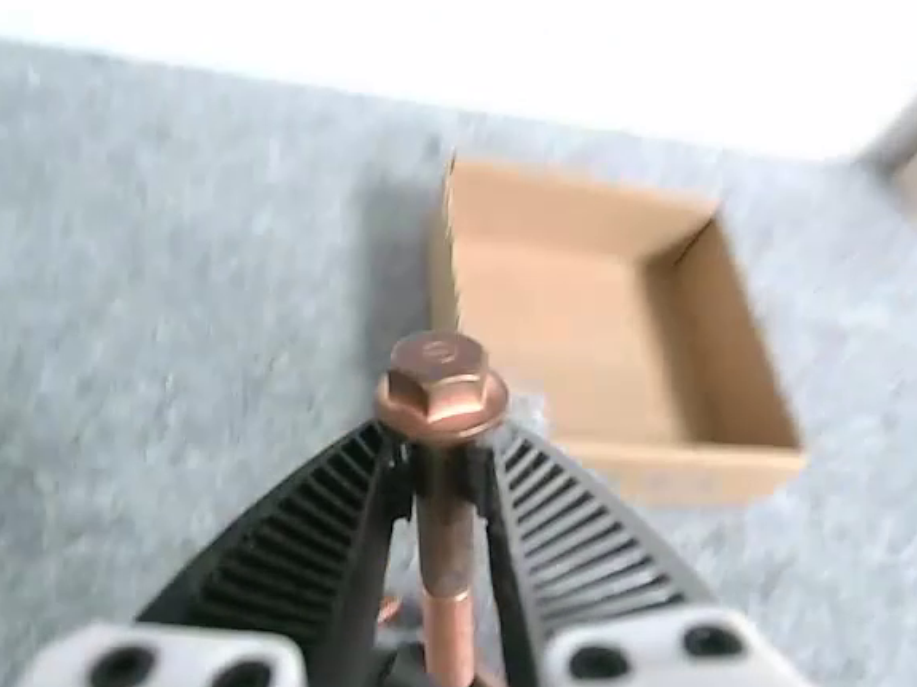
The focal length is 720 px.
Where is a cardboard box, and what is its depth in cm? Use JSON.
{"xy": [600, 292], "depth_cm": 39.4}
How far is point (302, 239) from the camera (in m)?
0.36
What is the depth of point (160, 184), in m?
0.35
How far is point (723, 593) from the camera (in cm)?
31.2
